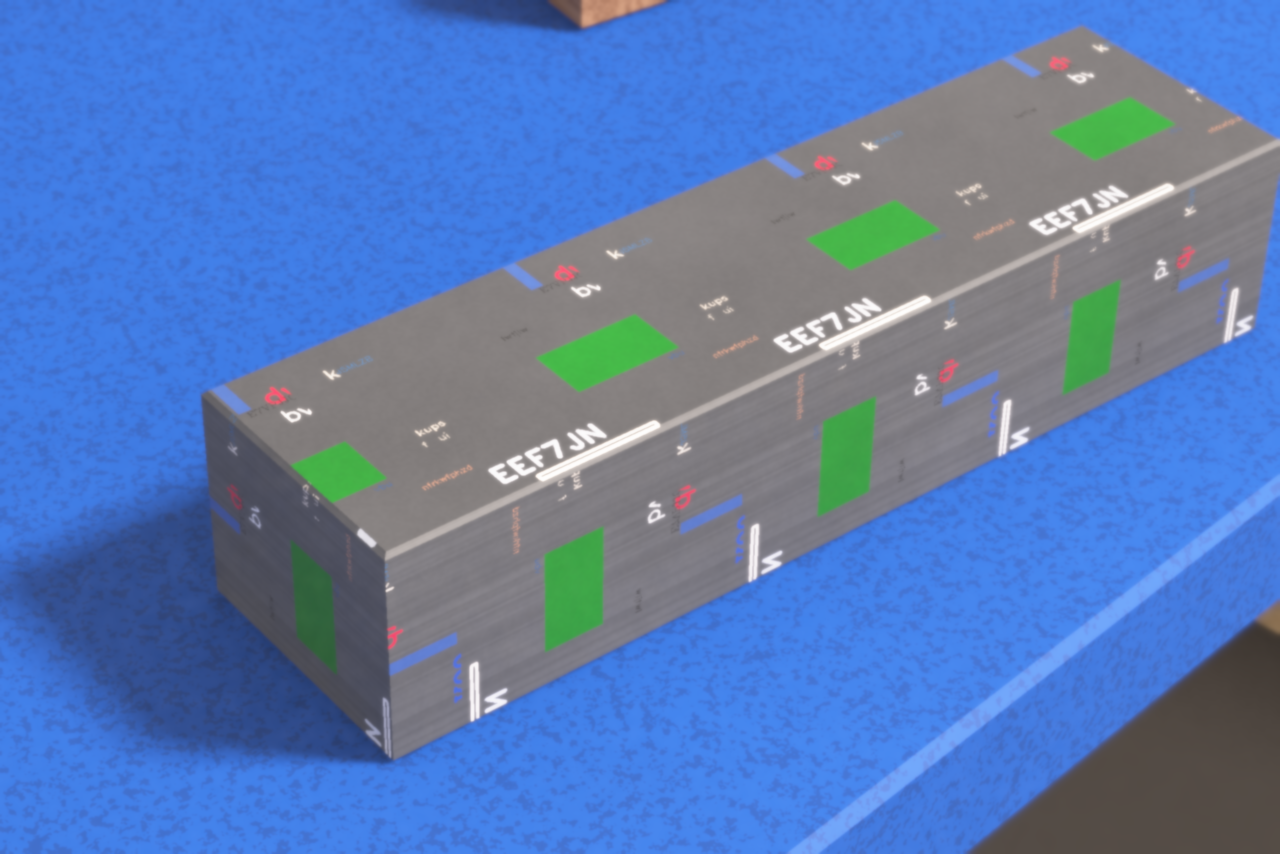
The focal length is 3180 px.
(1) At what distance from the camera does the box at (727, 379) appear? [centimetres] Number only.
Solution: 47.4
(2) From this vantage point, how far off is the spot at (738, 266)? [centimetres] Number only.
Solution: 49.7
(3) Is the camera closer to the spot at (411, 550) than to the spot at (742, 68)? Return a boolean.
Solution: true
